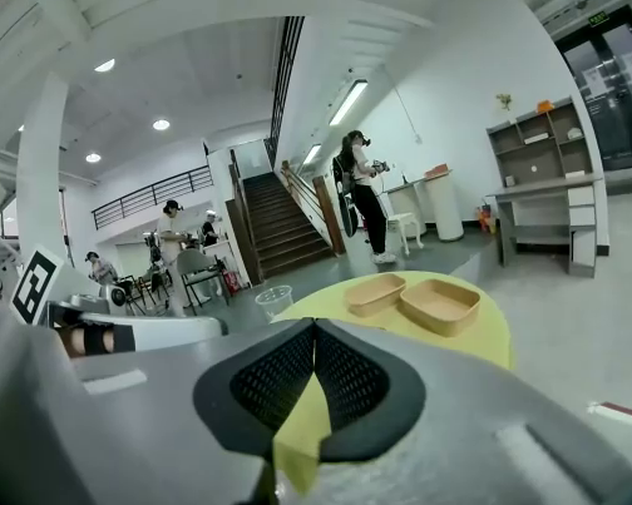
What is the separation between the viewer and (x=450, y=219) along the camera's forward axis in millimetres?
1723

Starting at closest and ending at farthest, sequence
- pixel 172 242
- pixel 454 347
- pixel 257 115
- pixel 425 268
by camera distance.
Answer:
pixel 454 347 → pixel 425 268 → pixel 172 242 → pixel 257 115

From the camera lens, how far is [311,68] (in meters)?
1.539

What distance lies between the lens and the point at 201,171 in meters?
5.315

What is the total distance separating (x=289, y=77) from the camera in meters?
2.099

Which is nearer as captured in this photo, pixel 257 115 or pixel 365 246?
pixel 365 246

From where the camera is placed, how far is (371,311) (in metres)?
0.462

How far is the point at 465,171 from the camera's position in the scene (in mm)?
1641

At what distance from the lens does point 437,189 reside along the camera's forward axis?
66.93 inches

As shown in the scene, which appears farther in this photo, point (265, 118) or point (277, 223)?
point (265, 118)

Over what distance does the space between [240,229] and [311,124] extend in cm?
238.5

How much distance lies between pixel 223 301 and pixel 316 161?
13.664ft

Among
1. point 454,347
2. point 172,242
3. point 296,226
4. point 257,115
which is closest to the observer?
point 454,347

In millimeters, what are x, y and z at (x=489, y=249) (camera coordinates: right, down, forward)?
(1551, 30, 1351)

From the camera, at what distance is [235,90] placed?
423.8 cm

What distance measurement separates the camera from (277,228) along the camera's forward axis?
11.837 feet

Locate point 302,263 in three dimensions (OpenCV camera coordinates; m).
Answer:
(-0.203, 0.176, 2.916)

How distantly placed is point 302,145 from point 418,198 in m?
2.935

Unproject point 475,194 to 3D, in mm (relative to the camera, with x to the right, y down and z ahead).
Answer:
(1771, -578, 1649)

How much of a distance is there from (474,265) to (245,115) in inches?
271.50

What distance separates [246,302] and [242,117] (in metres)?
5.951

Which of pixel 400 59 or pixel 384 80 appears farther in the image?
pixel 384 80

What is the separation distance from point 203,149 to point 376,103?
580.3 centimetres
